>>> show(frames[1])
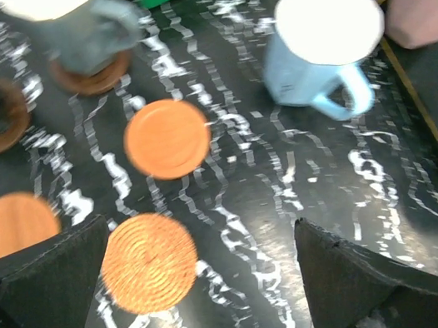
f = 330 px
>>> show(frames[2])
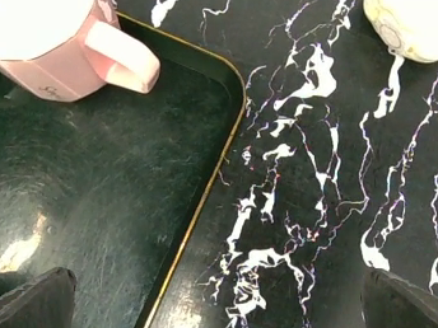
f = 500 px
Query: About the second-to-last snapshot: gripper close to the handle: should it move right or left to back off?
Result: left
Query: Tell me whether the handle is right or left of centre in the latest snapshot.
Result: left
